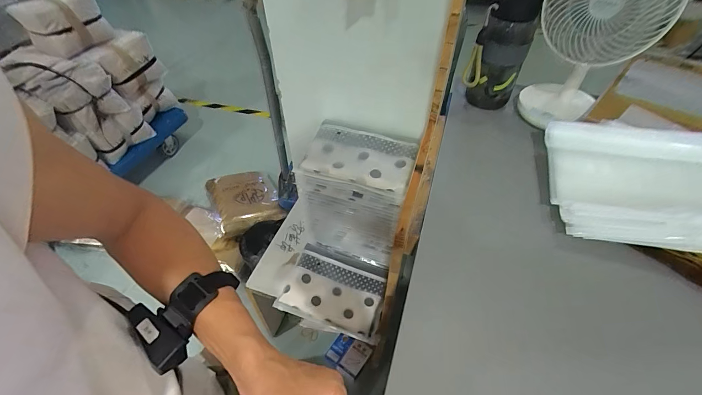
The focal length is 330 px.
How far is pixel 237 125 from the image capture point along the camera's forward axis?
5.567 ft

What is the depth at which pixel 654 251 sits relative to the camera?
1.301 feet

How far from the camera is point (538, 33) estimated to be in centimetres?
56.0

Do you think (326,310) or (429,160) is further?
(326,310)

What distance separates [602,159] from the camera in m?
0.477

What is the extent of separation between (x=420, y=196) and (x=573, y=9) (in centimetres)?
34.6

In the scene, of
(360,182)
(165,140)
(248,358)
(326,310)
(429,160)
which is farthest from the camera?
(165,140)

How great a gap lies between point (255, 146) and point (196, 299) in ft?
4.488

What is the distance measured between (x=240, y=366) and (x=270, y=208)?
92.7 centimetres

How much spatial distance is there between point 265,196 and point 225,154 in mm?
533

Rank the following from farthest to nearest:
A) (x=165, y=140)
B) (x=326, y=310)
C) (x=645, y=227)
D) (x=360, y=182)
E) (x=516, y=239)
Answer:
1. (x=165, y=140)
2. (x=326, y=310)
3. (x=360, y=182)
4. (x=516, y=239)
5. (x=645, y=227)

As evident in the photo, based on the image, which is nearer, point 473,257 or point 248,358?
point 248,358

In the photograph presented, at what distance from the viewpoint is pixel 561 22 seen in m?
0.494

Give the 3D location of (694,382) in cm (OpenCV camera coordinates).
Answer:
(34.4, 18.6, 33.2)

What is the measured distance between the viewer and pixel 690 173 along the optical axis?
1.421 feet

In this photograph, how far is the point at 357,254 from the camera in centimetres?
80.7

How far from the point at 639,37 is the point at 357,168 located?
1.518 ft

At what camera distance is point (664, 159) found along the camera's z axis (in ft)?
1.487

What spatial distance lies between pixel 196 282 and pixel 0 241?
0.167 m

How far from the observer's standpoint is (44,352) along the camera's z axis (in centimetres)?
22.4

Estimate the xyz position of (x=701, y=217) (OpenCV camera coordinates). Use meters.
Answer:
(0.414, 0.024, 0.392)

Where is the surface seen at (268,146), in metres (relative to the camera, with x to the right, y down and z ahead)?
(-0.397, -0.246, 1.596)

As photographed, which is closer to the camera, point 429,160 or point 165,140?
point 429,160
